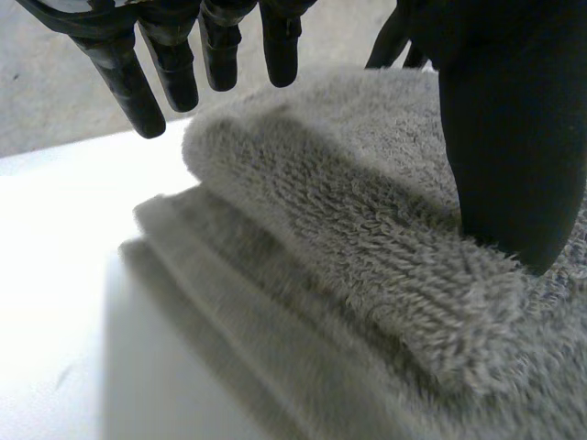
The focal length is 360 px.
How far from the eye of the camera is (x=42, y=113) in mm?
516

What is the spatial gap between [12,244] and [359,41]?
0.652 metres

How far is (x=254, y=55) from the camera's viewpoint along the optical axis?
61.9 centimetres

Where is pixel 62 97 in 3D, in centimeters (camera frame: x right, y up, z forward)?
(-33.7, 18.3, 52.0)

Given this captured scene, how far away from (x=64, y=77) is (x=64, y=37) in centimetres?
5.3

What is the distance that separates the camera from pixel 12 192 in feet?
1.344

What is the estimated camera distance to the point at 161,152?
1.558 feet

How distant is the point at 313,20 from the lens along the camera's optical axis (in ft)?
2.107

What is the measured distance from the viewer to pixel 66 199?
15.34 inches

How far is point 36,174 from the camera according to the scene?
1.484ft

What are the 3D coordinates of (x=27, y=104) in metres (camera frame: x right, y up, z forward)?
(-0.377, 0.169, 0.505)

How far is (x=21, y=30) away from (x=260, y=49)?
33.9 centimetres

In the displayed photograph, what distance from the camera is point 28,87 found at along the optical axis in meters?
0.498

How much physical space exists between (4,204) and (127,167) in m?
0.132

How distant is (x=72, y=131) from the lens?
1.772 ft

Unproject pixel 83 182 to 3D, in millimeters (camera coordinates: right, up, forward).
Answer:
(-249, 47, 421)

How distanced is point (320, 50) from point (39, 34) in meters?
0.440
